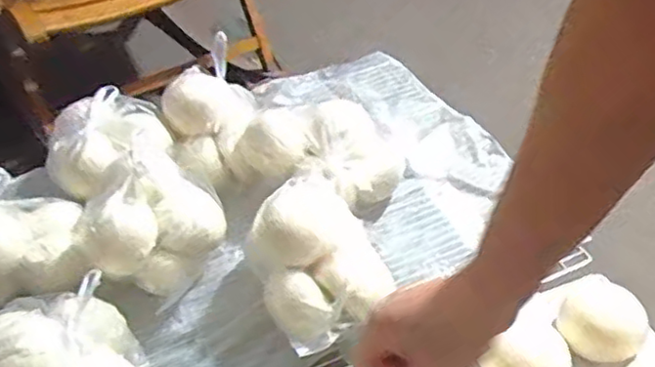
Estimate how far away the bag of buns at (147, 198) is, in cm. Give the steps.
Edge pixels: (68, 106), (193, 284)
Physical size: about 28.1 cm
Size in pixels = sqrt((193 - 68)^2 + (284 - 106)^2) = 218 px
Focal length: about 660 px
Distance = focal length * physical size / size in pixels = 660 * 28.1 / 218 = 85.1 cm
